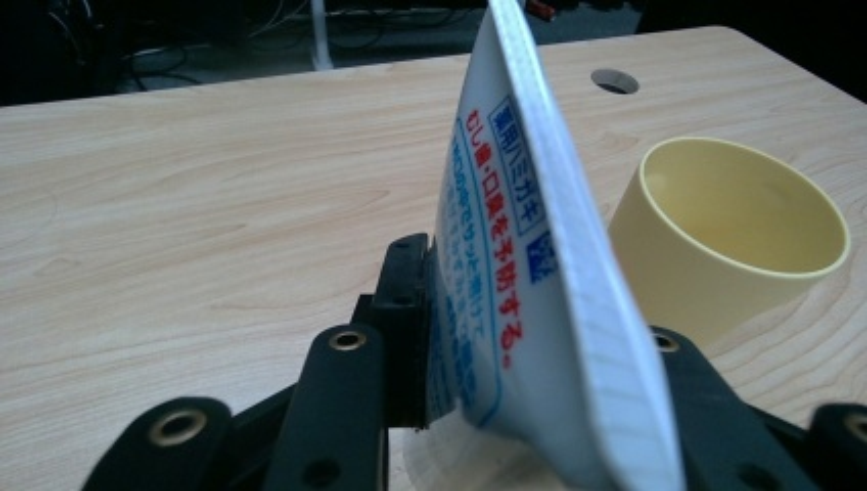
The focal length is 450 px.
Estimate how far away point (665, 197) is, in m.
0.238
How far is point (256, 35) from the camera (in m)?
1.692
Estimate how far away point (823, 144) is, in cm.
41.1
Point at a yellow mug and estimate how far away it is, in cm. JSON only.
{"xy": [731, 232], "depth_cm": 23.6}
